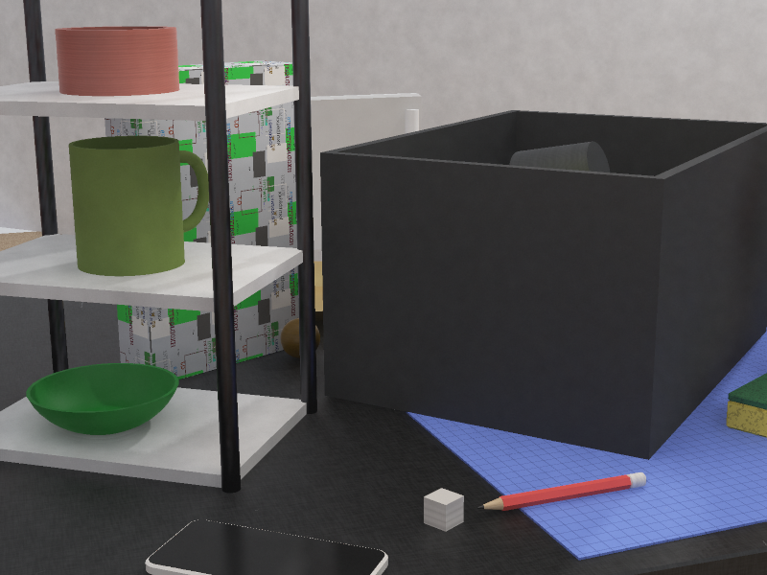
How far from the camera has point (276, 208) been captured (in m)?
1.145

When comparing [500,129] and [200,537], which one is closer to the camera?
[200,537]

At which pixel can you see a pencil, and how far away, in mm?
(566, 492), 827 mm

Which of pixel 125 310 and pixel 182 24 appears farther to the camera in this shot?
pixel 182 24

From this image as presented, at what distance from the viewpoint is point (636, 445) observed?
904 millimetres

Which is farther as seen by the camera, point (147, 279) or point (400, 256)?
point (400, 256)

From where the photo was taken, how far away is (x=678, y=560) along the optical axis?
0.748m

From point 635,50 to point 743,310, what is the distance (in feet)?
9.462

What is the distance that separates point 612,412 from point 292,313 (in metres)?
0.394

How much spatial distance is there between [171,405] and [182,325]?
11.0 centimetres

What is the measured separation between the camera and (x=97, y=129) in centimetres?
493.3

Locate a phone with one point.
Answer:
(258,554)

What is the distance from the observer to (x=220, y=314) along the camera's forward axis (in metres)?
0.817

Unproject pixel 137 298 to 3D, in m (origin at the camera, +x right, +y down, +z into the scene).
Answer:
(-0.178, 0.008, 0.841)

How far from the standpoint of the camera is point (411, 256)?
0.970 m

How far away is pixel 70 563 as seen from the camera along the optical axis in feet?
2.455

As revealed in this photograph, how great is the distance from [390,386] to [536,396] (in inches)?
5.39

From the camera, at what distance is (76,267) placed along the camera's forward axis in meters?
0.915

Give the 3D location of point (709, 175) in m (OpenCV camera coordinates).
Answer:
(0.269, -0.092, 0.957)
